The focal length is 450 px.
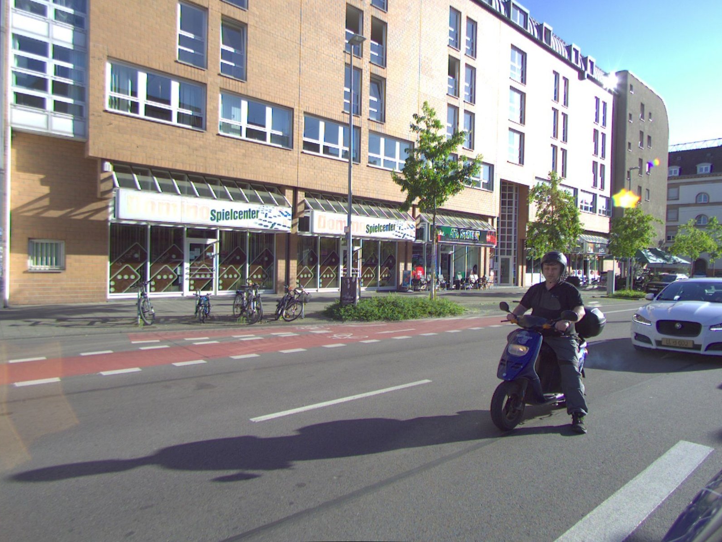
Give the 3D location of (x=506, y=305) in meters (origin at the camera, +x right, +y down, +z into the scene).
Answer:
(1.58, 0.36, 4.88)

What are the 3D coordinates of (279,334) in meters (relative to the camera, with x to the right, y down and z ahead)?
(-1.86, 1.40, 10.23)

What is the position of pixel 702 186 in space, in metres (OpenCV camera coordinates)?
(50.64, -12.02, 66.83)

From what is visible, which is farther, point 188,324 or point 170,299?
point 170,299

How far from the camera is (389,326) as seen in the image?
12175 mm

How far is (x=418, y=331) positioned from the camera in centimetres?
1121

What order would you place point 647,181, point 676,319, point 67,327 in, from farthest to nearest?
point 647,181, point 67,327, point 676,319

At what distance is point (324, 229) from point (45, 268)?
10417 mm

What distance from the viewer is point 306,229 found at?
884 inches

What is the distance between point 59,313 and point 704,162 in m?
82.0

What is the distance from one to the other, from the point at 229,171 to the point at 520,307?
1495 cm

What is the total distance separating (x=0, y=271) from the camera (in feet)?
42.8

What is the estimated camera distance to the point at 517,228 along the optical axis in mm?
33276

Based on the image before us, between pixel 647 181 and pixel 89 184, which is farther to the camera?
pixel 647 181

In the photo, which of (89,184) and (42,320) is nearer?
(42,320)

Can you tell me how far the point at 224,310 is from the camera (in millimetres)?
14326

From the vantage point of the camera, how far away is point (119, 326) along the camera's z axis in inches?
432

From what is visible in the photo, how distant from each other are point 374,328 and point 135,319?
620 cm

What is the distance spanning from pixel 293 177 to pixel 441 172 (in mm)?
7068

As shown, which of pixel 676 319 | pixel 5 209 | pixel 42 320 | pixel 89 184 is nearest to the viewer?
pixel 676 319

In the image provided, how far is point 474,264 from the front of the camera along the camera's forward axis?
30.4m

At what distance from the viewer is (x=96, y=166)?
15139 mm

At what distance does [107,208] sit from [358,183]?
11027 mm
